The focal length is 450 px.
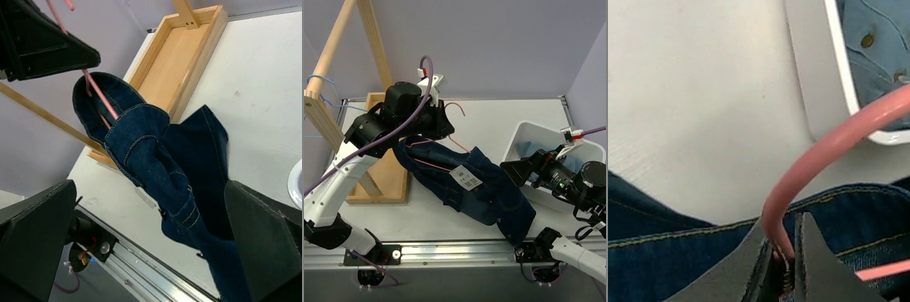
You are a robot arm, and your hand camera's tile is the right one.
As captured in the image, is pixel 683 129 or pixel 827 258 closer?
pixel 827 258

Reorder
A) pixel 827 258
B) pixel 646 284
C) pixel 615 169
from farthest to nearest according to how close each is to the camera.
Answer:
pixel 615 169 → pixel 646 284 → pixel 827 258

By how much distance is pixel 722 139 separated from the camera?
548mm

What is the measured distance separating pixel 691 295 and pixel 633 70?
0.488m

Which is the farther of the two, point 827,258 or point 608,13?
point 608,13

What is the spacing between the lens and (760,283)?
0.088 metres

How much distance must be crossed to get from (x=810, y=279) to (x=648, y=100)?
1.558ft

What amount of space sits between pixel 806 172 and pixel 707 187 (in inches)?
16.74

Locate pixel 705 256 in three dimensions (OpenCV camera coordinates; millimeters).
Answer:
(-27, 54, 232)

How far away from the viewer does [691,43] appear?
1.842ft

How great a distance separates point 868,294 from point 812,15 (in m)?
0.437

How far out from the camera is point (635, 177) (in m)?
0.514

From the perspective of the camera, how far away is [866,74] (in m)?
0.522

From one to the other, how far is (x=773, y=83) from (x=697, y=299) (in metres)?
0.514

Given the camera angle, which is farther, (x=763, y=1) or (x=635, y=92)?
(x=763, y=1)

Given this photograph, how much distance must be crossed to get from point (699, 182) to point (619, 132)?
0.105m

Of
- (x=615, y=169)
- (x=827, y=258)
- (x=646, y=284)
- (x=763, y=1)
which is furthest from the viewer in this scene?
(x=763, y=1)

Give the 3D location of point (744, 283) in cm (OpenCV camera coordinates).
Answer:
(-0.3, 2.6, 8.7)

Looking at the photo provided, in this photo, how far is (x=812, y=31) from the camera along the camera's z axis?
0.489 meters

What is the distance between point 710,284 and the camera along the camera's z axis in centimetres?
8.7

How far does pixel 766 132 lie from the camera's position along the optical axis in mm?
565

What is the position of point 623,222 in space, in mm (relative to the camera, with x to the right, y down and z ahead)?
(-141, 76, 482)

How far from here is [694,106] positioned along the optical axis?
54.7cm
